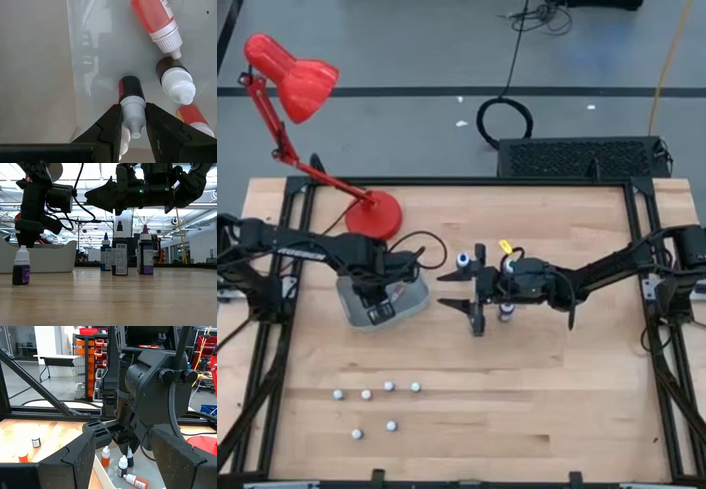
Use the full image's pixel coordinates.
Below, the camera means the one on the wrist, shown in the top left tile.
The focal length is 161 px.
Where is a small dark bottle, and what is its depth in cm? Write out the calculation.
Location: (131, 90)
Opposite edges: (122, 109), (145, 105)
Apparent span = √((145 − 122)² + (109 − 105)²) = 23 px
Physical span ≈ 1.4 cm
Distance = focal length × physical span / apparent span = 161 × 1.4 / 23 = 9.8 cm
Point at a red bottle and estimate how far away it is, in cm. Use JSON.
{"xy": [155, 14], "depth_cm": 8.9}
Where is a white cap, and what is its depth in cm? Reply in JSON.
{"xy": [174, 77], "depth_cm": 8.9}
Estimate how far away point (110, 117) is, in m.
0.08
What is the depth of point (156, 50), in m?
0.11
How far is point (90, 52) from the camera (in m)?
0.12
